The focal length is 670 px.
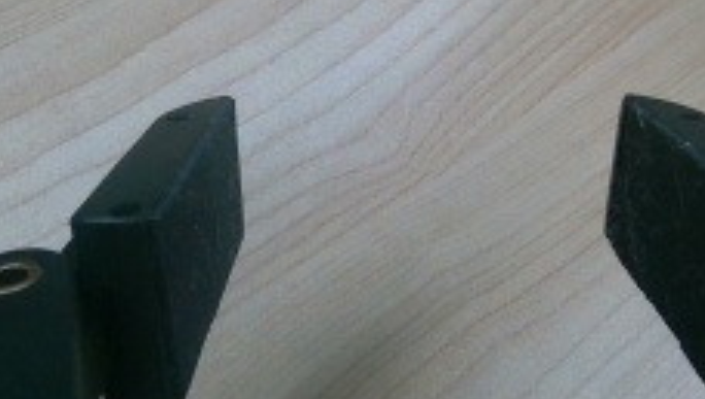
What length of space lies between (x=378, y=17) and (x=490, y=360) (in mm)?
91

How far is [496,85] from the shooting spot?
17.1cm

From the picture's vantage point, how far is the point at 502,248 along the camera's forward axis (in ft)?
0.501

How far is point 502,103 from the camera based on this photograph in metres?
0.169

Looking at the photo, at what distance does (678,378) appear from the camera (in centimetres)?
14.5

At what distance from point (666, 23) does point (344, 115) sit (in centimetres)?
10.0

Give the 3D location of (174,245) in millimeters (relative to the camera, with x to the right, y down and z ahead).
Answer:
(-21, 5, 81)

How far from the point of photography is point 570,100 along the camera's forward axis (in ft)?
0.562

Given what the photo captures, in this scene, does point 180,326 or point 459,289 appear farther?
point 459,289

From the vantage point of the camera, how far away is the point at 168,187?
8.1cm

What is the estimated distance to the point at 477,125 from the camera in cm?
16.5

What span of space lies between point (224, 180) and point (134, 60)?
75 millimetres

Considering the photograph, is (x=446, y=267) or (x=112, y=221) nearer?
(x=112, y=221)

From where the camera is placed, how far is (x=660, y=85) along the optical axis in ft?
0.580

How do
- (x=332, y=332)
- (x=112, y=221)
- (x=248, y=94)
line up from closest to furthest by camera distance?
(x=112, y=221), (x=332, y=332), (x=248, y=94)

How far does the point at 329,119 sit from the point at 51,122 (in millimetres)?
63

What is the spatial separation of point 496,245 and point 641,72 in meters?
0.069

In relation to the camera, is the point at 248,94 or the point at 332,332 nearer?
the point at 332,332

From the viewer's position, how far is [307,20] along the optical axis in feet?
0.566

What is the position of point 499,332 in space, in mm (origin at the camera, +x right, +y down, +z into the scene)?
(32, 28, 145)

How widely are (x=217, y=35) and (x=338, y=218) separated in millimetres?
57

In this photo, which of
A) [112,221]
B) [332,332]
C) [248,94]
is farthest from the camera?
[248,94]

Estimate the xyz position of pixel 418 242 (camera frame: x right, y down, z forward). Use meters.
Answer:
(0.015, 0.010, 0.151)
